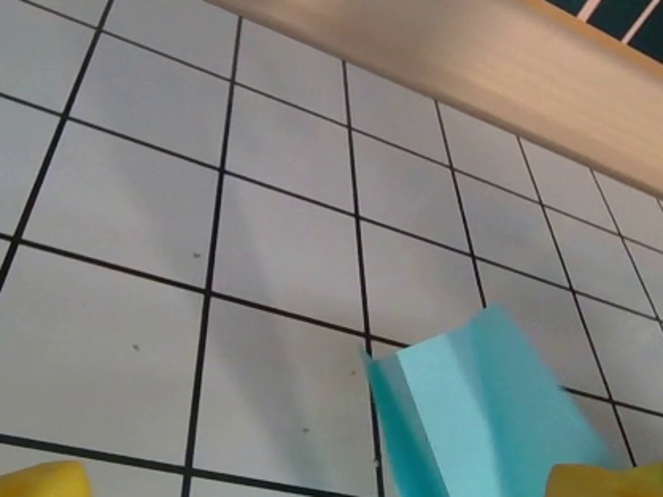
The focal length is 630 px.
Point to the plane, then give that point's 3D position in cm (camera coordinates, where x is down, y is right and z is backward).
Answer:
[485, 423], at (7.4, 6.5, -26.5)

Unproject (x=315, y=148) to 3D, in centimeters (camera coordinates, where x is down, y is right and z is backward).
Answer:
(-7.4, -1.2, -46.9)

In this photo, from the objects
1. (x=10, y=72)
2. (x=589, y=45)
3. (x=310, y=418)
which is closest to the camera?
(x=310, y=418)

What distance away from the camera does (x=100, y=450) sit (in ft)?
0.850

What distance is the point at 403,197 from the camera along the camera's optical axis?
1.580 ft

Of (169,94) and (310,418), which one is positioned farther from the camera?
(169,94)

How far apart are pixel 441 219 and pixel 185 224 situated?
0.211m

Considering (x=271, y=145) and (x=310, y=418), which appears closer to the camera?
(x=310, y=418)

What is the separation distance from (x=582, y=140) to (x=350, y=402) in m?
0.490

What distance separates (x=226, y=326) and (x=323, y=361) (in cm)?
5.8

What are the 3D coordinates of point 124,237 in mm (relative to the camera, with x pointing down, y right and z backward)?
(-6, -111, -335)

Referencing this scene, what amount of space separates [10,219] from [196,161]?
0.125 m

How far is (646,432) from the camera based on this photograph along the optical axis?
44.4 cm

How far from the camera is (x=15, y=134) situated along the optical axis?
1.125 ft

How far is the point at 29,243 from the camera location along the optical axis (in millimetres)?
304

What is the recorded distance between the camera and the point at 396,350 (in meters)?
0.379

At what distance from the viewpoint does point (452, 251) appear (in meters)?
0.469

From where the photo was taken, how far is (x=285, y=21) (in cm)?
57.3
